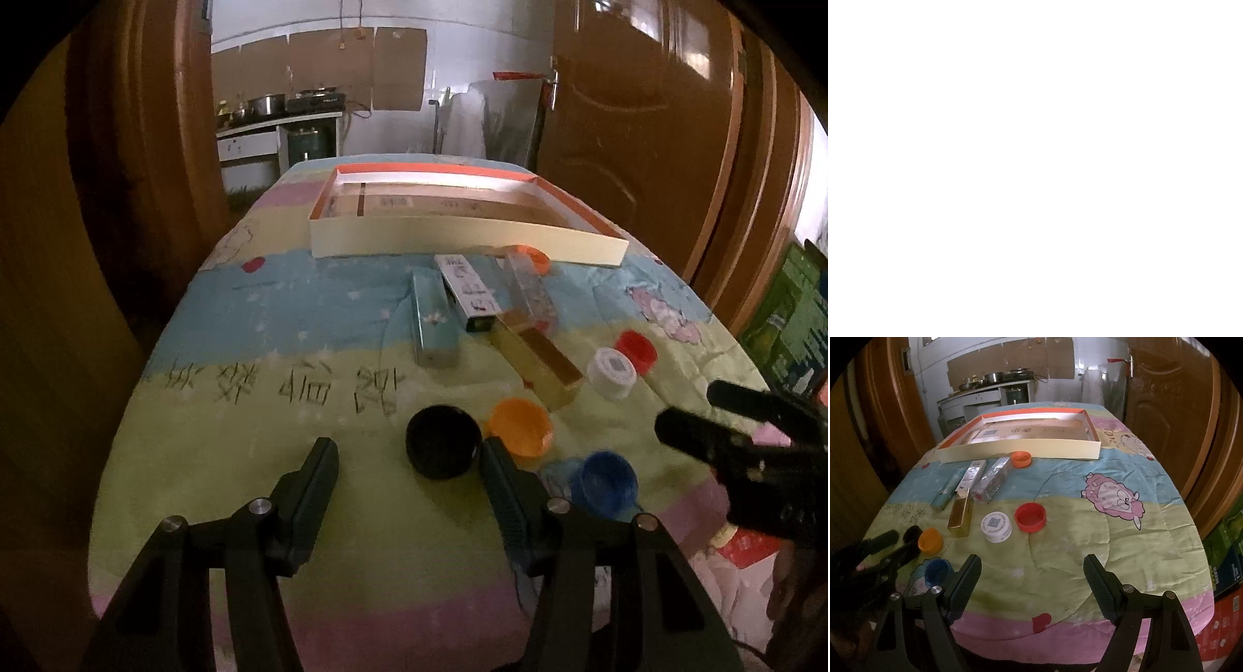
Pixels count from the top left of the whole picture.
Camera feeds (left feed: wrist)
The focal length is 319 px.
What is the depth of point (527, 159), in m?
1.145
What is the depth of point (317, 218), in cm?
25.0
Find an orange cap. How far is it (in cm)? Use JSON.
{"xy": [521, 427], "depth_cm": 12.8}
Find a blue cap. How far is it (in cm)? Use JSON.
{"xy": [606, 481], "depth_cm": 11.4}
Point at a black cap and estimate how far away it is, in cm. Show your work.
Location: (443, 447)
Edges: (440, 404), (448, 480)
Apparent size = sqrt((448 - 440)^2 + (480 - 404)^2) = 76 px
Real size: about 3.1 cm
Depth = focal length * real size / apparent size = 319 * 3.1 / 76 = 13.0 cm
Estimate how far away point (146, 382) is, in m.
0.140
